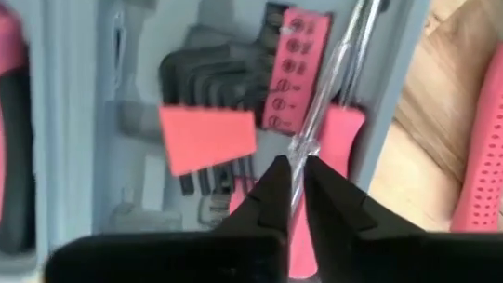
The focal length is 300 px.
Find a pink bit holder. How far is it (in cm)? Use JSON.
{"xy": [292, 73], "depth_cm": 12.8}
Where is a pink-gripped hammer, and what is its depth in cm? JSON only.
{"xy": [493, 125], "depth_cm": 14.1}
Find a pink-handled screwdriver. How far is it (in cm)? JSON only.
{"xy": [340, 132], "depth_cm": 12.8}
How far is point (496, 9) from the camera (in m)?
0.14
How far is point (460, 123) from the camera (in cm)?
15.4
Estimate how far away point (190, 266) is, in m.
0.04
